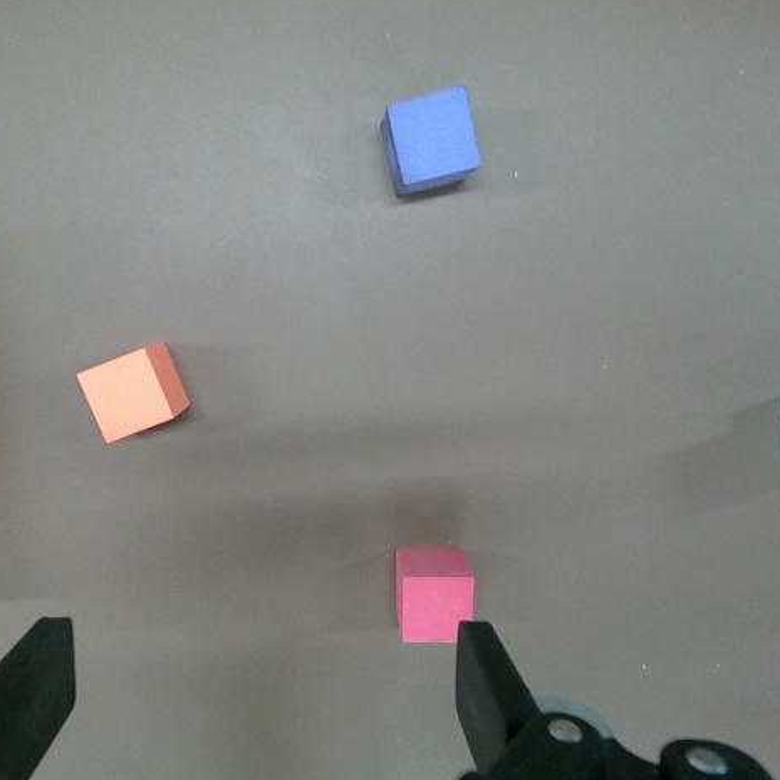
Prompt: Estimate the sideways and vertical offset of the blue block near (428,131) from the gripper's line of sight.
Response: right: 0.097 m / up: 0.222 m

Prompt: How far must the end effector move forward until its tips are level with the blue block near (428,131)?
Response: about 0.329 m

